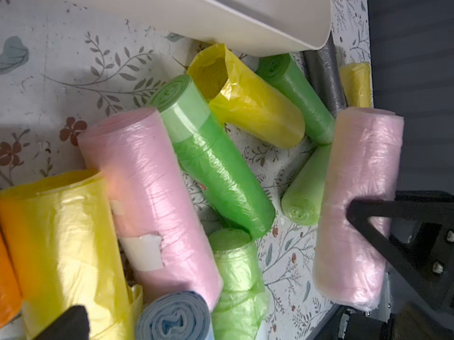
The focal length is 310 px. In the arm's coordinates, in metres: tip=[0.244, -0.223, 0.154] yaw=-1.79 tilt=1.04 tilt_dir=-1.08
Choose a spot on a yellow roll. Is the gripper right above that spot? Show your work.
Yellow roll: pixel (56, 221)
Where the gripper would land: (93, 272)
Error right in the image ~ -0.019 m
Error up in the image ~ 0.025 m
Image right, in the arm's axes = (cos(yaw), sin(yaw)) = (cos(-1.79), sin(-1.79)) = (-0.217, -0.976)
Image up, in the arm's axes = (-sin(yaw), cos(yaw)) = (0.976, -0.217)
Move = error right * image right + error up * image up = -0.019 * (-0.217, -0.976) + 0.025 * (0.976, -0.217) = (0.029, 0.013) m
New position = tip + move = (0.244, -0.223) + (0.029, 0.013) = (0.273, -0.210) m
Length of the move = sqrt(0.029**2 + 0.013**2) = 0.032 m
Lined up (within 0.02 m)? 0.032 >= 0.02, so no
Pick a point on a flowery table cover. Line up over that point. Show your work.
Flowery table cover: pixel (47, 64)
Where the gripper would land: (93, 272)
Error right in the image ~ -0.012 m
Error up in the image ~ 0.105 m
Image right, in the arm's axes = (cos(yaw), sin(yaw)) = (cos(-1.79), sin(-1.79)) = (-0.217, -0.976)
Image up, in the arm's axes = (-sin(yaw), cos(yaw)) = (0.976, -0.217)
Move = error right * image right + error up * image up = -0.012 * (-0.217, -0.976) + 0.105 * (0.976, -0.217) = (0.105, -0.011) m
New position = tip + move = (0.244, -0.223) + (0.105, -0.011) = (0.349, -0.234) m
Length of the move = sqrt(0.105**2 + (-0.011)**2) = 0.106 m
Already lined up (within 0.02 m)? 0.106 >= 0.02, so no
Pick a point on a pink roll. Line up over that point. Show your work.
Pink roll: pixel (365, 156)
Where the gripper would land: (93, 272)
Error right in the image ~ 0.149 m
Error up in the image ~ 0.058 m
Image right, in the arm's axes = (cos(yaw), sin(yaw)) = (cos(-1.79), sin(-1.79)) = (-0.217, -0.976)
Image up, in the arm's axes = (-sin(yaw), cos(yaw)) = (0.976, -0.217)
Move = error right * image right + error up * image up = 0.149 * (-0.217, -0.976) + 0.058 * (0.976, -0.217) = (0.024, -0.158) m
New position = tip + move = (0.244, -0.223) + (0.024, -0.158) = (0.268, -0.381) m
Length of the move = sqrt(0.024**2 + (-0.158)**2) = 0.160 m
Already lined up (within 0.02 m)? 0.160 >= 0.02, so no
